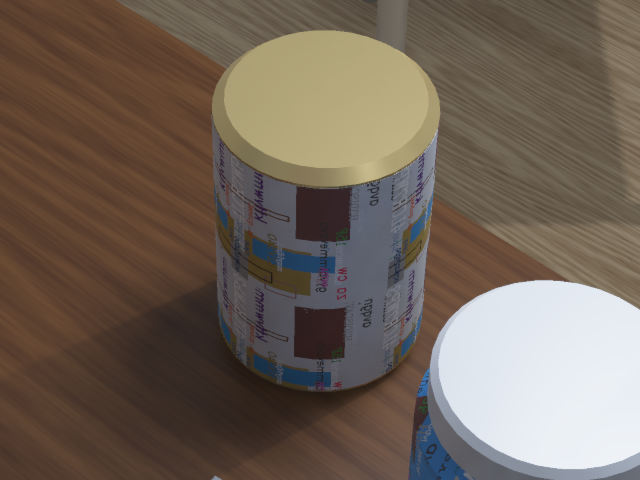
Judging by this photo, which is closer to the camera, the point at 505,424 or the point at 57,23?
the point at 505,424

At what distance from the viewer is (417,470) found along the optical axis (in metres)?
0.468

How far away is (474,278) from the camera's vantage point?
67.8cm

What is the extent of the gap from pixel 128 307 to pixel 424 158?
146 mm

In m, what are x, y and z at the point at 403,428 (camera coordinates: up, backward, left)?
(-0.066, -0.629, -0.029)

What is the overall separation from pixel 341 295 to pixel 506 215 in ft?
4.254

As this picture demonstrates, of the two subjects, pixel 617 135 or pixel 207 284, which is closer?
pixel 207 284

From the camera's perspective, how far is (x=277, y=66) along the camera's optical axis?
0.592 meters

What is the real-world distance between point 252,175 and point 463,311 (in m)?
0.125

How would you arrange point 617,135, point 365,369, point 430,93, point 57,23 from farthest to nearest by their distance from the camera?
point 617,135, point 57,23, point 365,369, point 430,93

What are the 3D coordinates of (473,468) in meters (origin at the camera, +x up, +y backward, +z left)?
(-0.056, -0.443, -0.038)

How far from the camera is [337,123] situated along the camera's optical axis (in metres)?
0.574

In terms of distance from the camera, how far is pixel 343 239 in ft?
1.898

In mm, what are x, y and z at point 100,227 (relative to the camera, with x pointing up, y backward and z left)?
(5, -693, 84)

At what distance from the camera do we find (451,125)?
1973 mm

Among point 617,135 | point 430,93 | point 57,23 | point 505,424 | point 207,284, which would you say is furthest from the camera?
point 617,135

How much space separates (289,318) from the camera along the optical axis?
60.8cm

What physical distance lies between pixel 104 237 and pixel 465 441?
0.281 meters

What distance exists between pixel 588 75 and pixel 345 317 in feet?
4.829

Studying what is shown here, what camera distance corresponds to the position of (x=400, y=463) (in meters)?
0.619

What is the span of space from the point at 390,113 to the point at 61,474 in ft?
0.546

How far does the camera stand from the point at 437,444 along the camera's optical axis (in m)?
0.457
